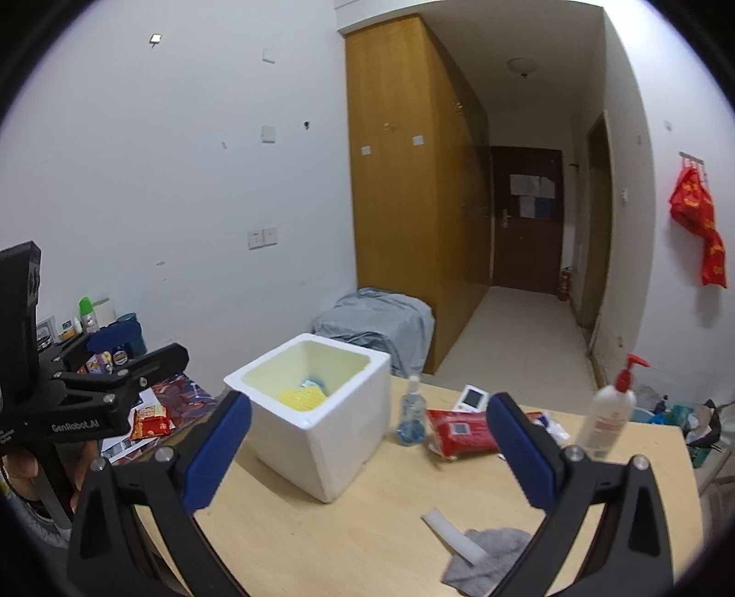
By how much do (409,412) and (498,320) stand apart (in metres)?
2.62

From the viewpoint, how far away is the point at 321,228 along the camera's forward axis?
5.213 feet

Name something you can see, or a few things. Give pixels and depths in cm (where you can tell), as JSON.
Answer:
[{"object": "white foam strip", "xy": [453, 535], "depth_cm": 25.1}, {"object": "yellow foam net", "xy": [301, 397]}, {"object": "wooden table", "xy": [321, 537], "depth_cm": 27.1}, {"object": "red wipes pack", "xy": [459, 432], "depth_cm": 37.4}, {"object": "crumpled grey cloth", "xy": [489, 562]}]

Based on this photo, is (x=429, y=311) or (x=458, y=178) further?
(x=458, y=178)

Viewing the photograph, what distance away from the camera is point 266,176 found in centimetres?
118.2

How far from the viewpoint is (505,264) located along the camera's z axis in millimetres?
3643

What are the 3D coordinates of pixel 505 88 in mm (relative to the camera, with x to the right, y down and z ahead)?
(1530, -2506, 2115)

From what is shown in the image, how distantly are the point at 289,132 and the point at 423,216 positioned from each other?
908 mm

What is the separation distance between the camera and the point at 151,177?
722 millimetres

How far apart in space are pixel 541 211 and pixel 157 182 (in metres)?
4.03

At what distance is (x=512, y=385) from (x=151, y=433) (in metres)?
1.93

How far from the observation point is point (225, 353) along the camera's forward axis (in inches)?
45.64

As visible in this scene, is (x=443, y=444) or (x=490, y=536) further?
(x=443, y=444)

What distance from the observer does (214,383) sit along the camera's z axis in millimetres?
1122

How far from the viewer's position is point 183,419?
1.566ft

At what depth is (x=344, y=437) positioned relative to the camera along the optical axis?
0.33 meters

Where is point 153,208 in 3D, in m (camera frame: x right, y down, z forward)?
(-0.799, -0.387, 0.764)

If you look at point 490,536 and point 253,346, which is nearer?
point 490,536
